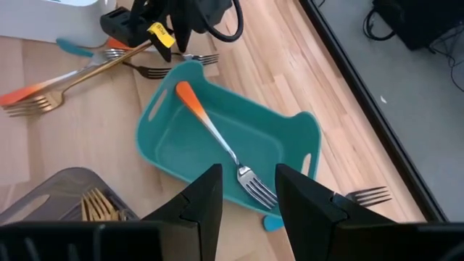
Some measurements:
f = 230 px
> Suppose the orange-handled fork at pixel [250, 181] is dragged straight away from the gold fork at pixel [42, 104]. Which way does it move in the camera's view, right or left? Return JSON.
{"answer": "right"}
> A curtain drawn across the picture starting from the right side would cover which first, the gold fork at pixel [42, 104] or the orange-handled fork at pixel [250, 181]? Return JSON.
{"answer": "the orange-handled fork"}
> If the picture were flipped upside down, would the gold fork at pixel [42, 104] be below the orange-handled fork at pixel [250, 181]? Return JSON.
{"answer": "yes"}
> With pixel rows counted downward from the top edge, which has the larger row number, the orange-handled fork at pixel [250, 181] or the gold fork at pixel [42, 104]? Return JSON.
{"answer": "the orange-handled fork"}
